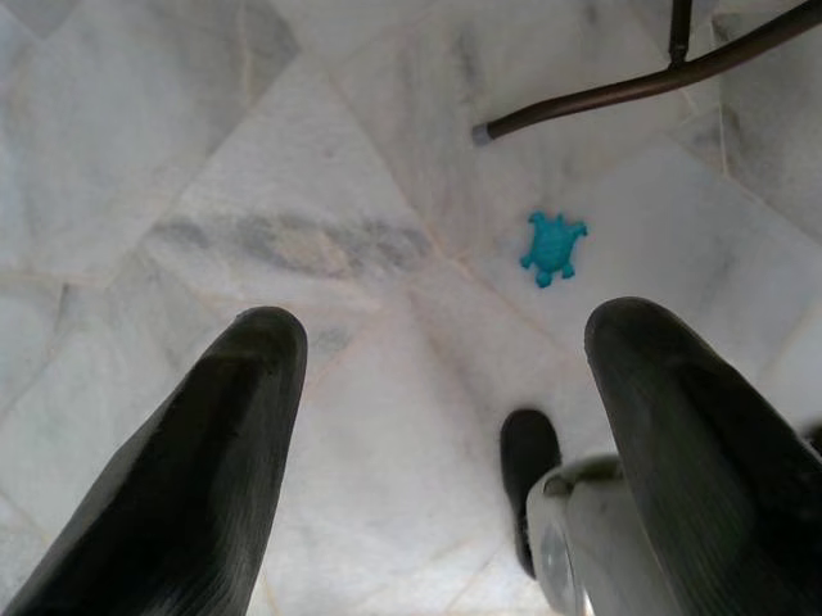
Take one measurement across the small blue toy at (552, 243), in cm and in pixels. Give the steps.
Physical span ≈ 9.2 cm
Edge pixels: (539, 287), (561, 215)
Apparent span = √((561 - 539)² + (287 - 215)²) = 75 px
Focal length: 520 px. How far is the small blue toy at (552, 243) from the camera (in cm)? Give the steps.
Depth = focal length · physical span / apparent span = 520 · 9.2 / 75 = 63.8 cm
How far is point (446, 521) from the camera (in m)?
0.632
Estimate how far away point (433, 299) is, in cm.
65.5
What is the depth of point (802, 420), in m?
0.604
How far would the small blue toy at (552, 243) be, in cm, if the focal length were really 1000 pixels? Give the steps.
Depth = focal length · physical span / apparent span = 1000 · 9.2 / 75 = 122.7 cm
